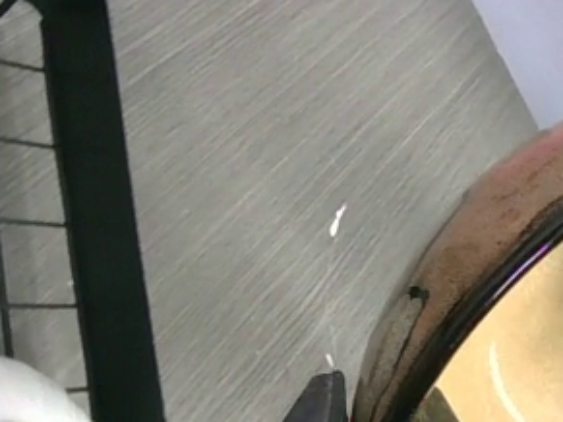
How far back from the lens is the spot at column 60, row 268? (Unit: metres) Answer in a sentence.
From the viewpoint of this photo, the spot at column 60, row 268 is 0.390 metres away.
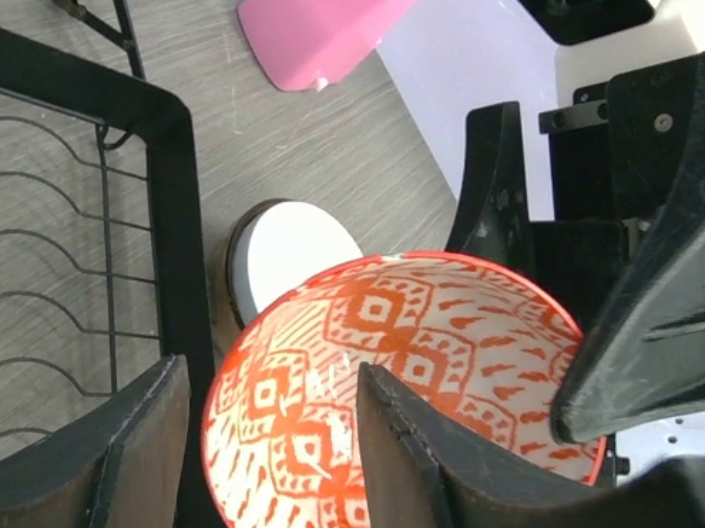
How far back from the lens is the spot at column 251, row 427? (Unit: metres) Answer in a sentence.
From the viewpoint of this photo, the spot at column 251, row 427 is 0.179 metres away.
